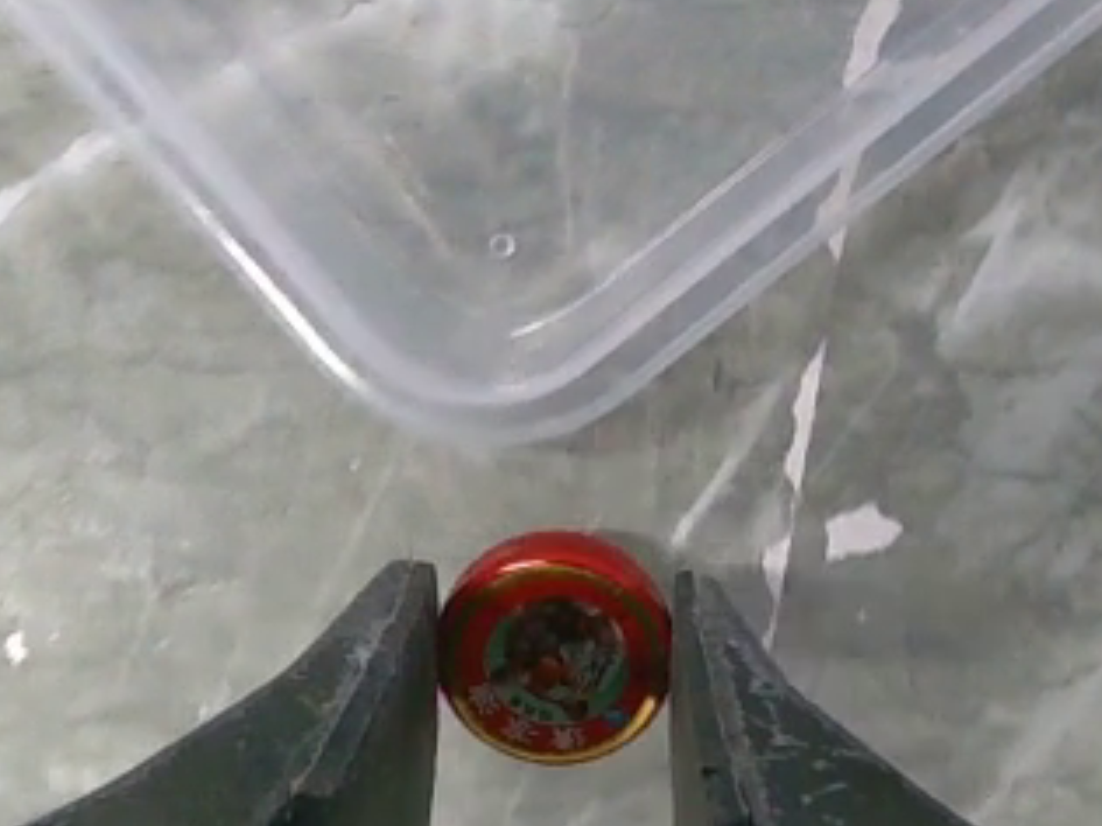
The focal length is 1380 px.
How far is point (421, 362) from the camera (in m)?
0.159
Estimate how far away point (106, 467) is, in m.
0.163
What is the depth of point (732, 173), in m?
0.152
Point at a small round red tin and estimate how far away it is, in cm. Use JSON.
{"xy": [554, 652], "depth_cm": 14.7}
